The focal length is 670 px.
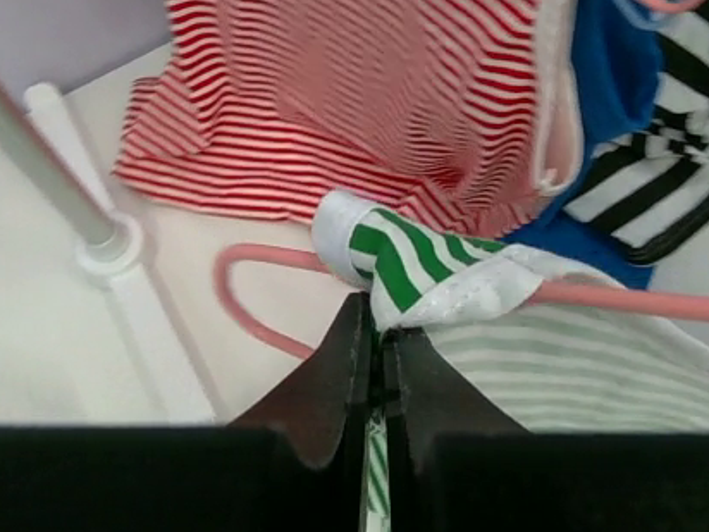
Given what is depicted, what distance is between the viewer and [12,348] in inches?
21.16

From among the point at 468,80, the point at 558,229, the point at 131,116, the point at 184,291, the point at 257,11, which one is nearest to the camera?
the point at 468,80

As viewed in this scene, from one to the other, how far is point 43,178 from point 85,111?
0.712ft

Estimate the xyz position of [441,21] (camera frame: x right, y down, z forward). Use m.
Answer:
(0.045, -0.128, 0.341)

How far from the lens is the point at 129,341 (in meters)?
0.53

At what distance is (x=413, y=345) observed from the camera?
119 mm

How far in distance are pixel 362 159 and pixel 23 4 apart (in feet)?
0.99

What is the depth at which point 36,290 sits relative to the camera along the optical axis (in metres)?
0.56

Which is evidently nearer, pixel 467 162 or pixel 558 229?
pixel 467 162

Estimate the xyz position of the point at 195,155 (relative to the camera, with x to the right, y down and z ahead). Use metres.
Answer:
(-0.135, -0.095, 0.578)

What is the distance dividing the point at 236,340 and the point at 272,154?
0.16 m

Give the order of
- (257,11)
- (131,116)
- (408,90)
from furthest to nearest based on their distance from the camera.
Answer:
(131,116)
(257,11)
(408,90)

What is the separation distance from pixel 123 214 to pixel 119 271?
5.0 centimetres

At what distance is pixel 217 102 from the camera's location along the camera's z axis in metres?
0.55

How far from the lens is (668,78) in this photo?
0.43 meters

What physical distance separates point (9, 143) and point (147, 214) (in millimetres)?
182

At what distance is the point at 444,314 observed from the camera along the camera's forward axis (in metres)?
0.13

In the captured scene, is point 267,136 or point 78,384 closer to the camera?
point 78,384

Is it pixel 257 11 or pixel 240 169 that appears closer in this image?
pixel 257 11

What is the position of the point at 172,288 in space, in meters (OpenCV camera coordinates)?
(-0.144, 0.017, 0.546)

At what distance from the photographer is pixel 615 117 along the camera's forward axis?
1.214 feet

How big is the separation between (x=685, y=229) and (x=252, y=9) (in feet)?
1.20

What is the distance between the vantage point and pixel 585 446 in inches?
1.49
